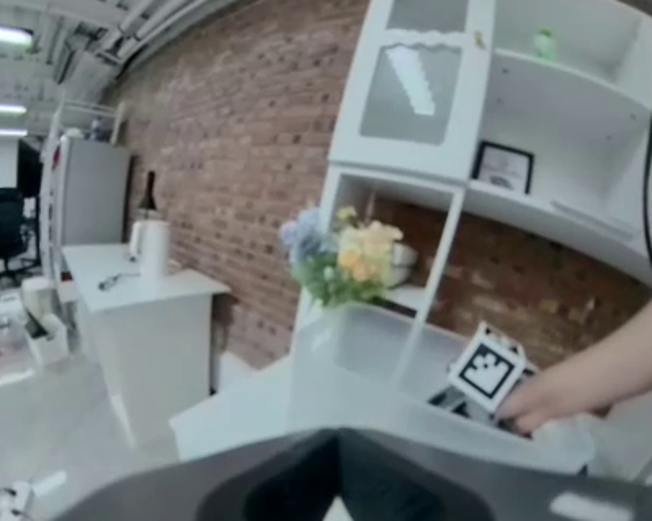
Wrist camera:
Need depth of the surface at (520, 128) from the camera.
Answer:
56.7 centimeters.
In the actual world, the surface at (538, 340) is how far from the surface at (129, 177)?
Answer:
289.0 centimeters.
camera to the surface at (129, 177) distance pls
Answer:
187.4 centimeters.
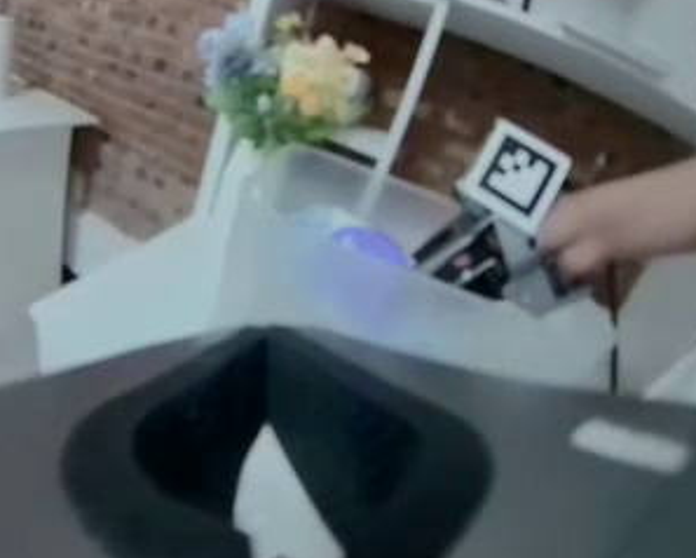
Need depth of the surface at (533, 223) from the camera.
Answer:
27.4 centimeters.
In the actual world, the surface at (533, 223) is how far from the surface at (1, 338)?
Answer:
141.2 centimeters.
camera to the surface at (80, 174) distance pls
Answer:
100.6 centimeters.
